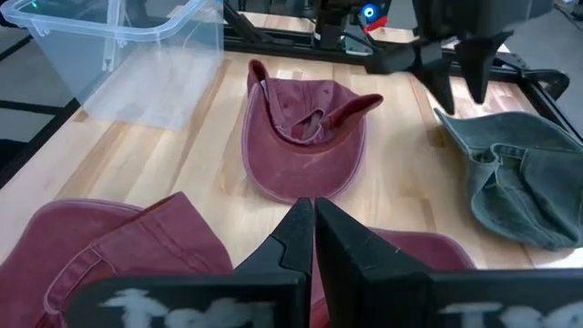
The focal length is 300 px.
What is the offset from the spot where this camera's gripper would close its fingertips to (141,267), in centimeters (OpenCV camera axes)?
(-14.0, 7.3, 14.9)

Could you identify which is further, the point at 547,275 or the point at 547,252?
the point at 547,252

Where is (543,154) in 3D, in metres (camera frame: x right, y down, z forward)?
(0.325, -0.012, 0.373)

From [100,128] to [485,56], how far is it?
0.490 metres

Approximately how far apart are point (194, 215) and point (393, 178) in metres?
0.250

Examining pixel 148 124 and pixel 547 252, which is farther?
pixel 148 124

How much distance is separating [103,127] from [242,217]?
0.251 m

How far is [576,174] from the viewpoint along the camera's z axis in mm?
350

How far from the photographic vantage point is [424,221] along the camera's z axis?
1.110 ft

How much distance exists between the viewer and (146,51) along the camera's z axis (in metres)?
0.319

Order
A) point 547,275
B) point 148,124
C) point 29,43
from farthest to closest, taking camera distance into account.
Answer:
point 29,43
point 148,124
point 547,275

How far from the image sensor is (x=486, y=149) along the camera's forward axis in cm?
39.3

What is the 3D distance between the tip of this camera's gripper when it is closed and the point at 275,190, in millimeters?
235

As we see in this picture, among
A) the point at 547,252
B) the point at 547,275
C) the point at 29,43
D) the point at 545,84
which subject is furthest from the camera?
the point at 29,43

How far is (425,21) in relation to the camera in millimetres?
305

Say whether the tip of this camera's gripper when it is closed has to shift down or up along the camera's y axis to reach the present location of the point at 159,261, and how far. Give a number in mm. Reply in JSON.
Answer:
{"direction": "down", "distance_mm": 66}

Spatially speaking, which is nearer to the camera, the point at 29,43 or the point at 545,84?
the point at 545,84

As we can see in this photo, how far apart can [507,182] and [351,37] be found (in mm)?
343

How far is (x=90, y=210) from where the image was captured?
0.267 metres

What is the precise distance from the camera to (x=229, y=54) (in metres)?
0.562

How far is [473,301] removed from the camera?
0.118 feet

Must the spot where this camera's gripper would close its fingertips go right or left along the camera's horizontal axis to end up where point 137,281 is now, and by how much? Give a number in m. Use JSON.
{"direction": "left", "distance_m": 0.029}

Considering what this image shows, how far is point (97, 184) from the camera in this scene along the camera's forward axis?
34.7 cm

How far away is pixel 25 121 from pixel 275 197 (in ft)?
6.270

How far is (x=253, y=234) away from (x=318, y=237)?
234 millimetres

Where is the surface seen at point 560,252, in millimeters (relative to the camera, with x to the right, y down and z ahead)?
(299, 98, 322)

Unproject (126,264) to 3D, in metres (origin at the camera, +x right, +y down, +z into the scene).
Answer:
(-0.143, 0.088, 0.257)
